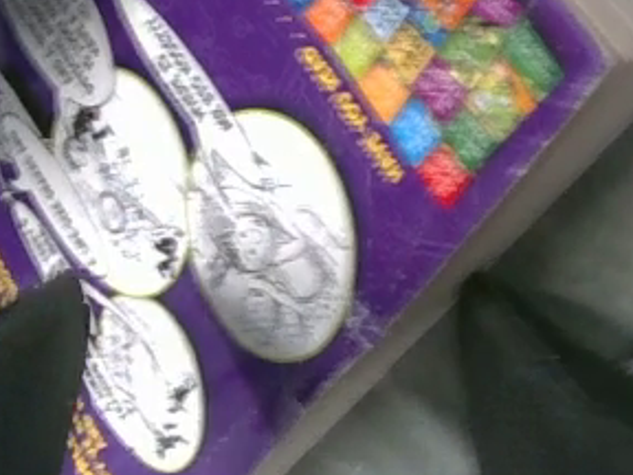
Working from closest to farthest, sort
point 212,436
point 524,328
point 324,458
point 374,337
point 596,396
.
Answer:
point 596,396, point 524,328, point 374,337, point 212,436, point 324,458

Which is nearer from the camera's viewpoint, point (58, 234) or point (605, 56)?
point (605, 56)

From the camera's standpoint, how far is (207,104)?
148mm

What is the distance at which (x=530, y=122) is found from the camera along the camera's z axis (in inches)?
4.20

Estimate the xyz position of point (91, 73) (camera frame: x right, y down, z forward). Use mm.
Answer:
(-45, -33, 170)

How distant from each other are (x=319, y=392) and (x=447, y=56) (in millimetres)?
61

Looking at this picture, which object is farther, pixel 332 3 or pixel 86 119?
pixel 86 119

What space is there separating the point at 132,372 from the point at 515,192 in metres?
0.098

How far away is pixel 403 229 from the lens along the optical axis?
0.125 metres

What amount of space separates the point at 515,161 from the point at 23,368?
0.069 metres

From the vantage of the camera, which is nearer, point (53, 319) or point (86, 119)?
point (53, 319)

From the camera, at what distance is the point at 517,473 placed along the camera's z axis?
106 mm

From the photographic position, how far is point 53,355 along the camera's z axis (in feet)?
0.415

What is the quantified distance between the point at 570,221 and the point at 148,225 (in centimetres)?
7.9

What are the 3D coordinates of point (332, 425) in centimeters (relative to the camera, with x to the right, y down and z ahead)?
(0.3, 3.9, 18.4)

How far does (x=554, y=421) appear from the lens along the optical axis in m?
0.089

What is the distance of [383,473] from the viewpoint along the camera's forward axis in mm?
178

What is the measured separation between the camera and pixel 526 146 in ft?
0.355

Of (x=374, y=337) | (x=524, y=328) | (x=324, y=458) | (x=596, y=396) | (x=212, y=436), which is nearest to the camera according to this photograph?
(x=596, y=396)

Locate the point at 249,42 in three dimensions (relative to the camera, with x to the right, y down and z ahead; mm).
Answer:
(-11, -31, 137)

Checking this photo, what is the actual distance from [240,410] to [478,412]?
0.049 meters

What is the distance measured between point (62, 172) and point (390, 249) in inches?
3.46

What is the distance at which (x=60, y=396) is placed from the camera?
13.0 centimetres
